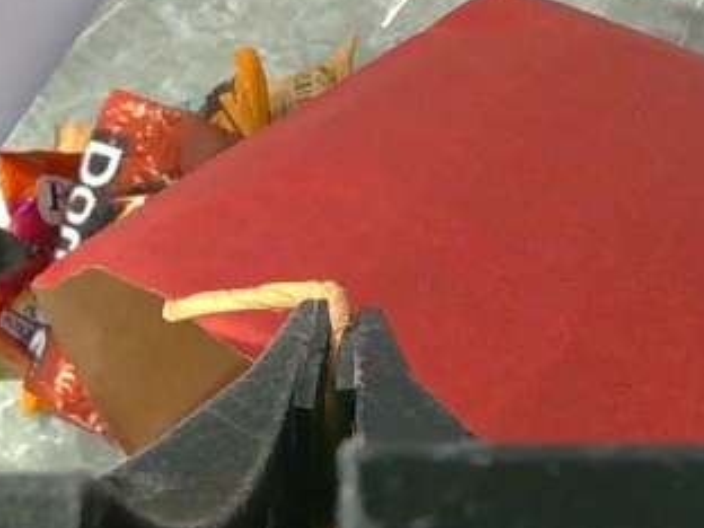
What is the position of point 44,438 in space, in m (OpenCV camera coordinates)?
(-0.218, 0.123, 0.641)

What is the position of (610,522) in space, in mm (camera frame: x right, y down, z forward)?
(10, 10, 33)

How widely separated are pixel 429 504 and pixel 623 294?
0.691ft

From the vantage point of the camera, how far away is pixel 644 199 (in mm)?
257

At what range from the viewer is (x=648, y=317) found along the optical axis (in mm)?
227

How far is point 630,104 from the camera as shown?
29.7 centimetres

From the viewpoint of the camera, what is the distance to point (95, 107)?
0.711 m

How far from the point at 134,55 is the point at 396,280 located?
0.535 metres

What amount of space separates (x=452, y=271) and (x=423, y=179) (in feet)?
0.125

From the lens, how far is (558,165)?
0.878 ft

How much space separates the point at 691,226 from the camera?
0.818ft

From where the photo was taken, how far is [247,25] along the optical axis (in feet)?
2.111

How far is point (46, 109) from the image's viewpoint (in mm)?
748

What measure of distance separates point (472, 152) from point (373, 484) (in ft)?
0.801

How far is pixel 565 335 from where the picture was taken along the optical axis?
22.3 centimetres

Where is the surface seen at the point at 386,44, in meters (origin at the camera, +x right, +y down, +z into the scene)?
(0.023, -0.143, 0.568)

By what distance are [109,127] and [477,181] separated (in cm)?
29.3
